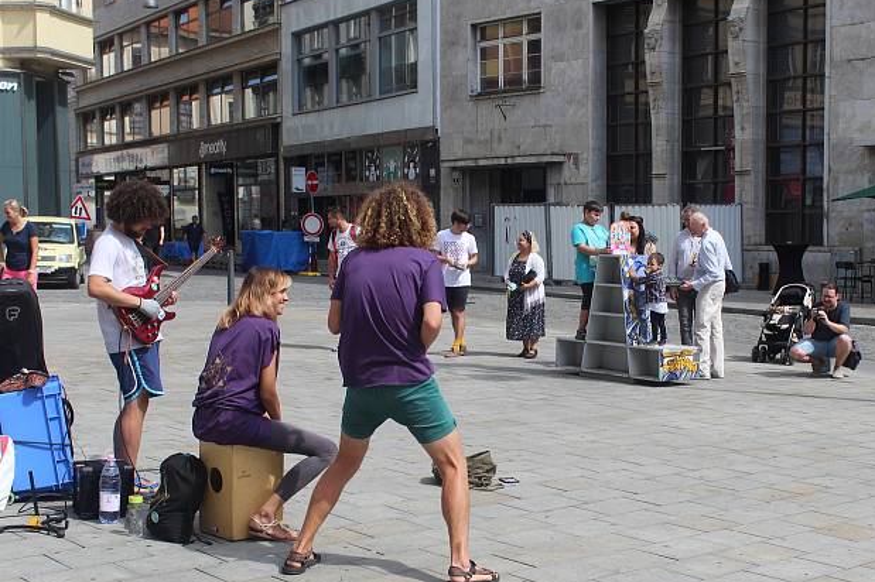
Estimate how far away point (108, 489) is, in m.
7.262
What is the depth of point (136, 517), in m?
7.082
